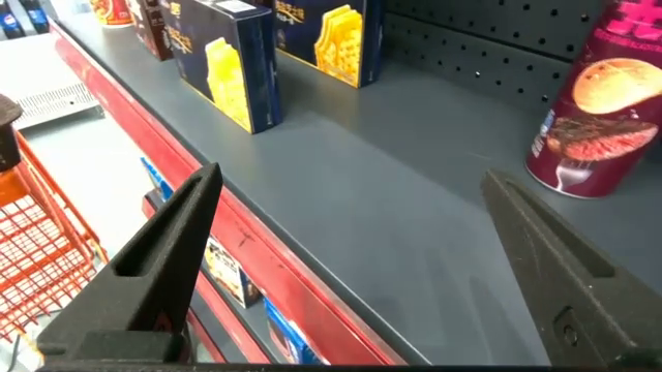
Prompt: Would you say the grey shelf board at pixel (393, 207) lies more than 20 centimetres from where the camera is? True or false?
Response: True.

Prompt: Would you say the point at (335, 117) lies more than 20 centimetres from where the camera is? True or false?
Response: True.

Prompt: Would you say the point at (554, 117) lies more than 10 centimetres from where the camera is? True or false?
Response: True.

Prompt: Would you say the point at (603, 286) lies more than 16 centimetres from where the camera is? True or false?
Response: False.

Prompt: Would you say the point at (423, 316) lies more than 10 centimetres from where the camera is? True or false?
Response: True.

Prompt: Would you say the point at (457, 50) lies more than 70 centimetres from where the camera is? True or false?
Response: False.

